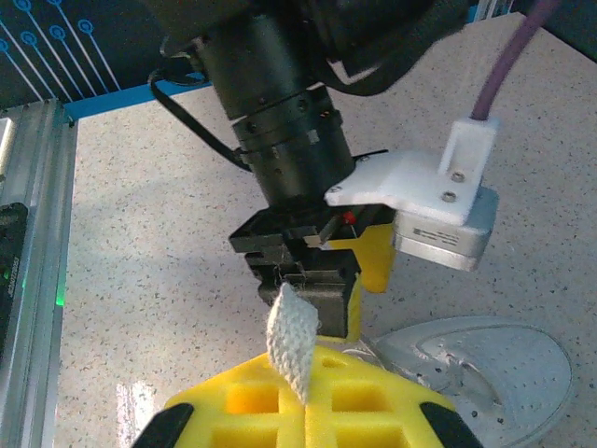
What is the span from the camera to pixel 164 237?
378 millimetres

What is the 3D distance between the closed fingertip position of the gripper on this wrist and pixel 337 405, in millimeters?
23

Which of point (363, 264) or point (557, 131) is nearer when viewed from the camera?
point (363, 264)

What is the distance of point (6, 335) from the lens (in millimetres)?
328

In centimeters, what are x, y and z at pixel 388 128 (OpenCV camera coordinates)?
(10.9, -12.3, 45.0)

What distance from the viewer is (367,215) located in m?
0.204

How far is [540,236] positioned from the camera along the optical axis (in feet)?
1.133

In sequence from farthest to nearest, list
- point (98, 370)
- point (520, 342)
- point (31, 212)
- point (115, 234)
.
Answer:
1. point (31, 212)
2. point (115, 234)
3. point (98, 370)
4. point (520, 342)

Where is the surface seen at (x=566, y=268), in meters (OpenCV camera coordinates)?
(0.240, 0.036, 0.325)

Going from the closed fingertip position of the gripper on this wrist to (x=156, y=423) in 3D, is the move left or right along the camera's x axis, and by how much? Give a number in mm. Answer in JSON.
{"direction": "left", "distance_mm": 25}

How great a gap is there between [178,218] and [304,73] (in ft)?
0.853

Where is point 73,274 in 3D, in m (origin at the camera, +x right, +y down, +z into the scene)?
(-0.226, 0.047, 0.360)

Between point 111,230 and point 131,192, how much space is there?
53 mm

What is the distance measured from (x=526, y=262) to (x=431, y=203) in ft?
0.747

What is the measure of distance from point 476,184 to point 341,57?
8.6cm

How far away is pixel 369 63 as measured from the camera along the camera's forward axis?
17.4 cm

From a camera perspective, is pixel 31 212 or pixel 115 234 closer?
pixel 115 234

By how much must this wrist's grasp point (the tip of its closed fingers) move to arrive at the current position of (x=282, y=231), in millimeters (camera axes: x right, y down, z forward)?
(-10, -33, 93)

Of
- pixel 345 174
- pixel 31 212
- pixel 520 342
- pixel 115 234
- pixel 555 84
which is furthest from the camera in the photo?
pixel 555 84

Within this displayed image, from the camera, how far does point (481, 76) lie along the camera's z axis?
49.6 centimetres

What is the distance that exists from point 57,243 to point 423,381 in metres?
0.385

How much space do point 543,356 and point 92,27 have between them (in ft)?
2.022

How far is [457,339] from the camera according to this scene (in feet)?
0.824

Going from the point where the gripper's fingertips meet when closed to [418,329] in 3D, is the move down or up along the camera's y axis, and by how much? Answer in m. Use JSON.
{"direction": "down", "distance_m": 0.042}

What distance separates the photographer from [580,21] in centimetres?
50.7

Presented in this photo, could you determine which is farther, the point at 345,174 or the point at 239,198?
the point at 239,198

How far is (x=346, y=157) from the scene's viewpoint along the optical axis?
199 mm
